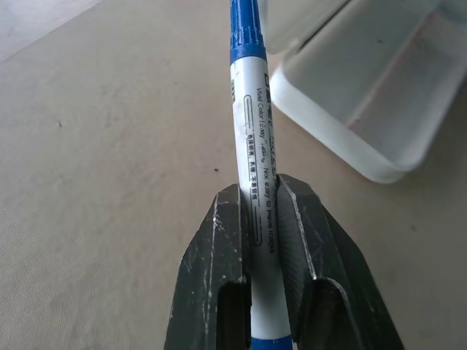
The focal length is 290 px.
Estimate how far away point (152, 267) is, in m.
0.109
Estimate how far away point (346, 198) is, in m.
0.137
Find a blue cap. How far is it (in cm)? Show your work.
Position in the image: (246, 38)
Opposite edges: (231, 32), (260, 32)
Span in the image = 260 - 231 = 29 px
Real span: about 1.0 cm
Depth = focal length * real span / span in the image = 290 * 1.0 / 29 = 10.0 cm
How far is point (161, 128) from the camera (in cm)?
13.4
